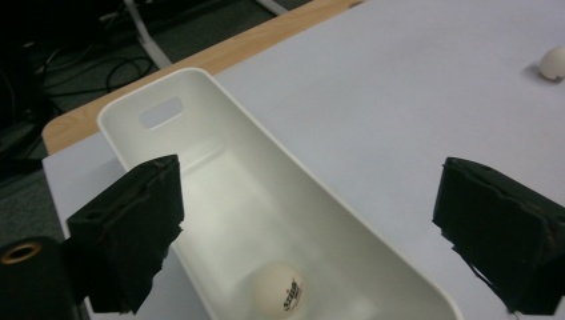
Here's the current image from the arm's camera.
Which is nearer to the camera, would you say: the spot at column 245, row 206 or the spot at column 87, row 134?
A: the spot at column 87, row 134
B: the spot at column 245, row 206
B
How far would I have to move to get from the bin at column 220, row 134 to the spot at column 523, row 259 in a straight line?
A: 20 inches
B: 6 inches
C: 11 inches
D: 3 inches
C
Please report the distance between the lens and the spot at column 539, row 179.
A: 11 inches
B: 22 inches
A
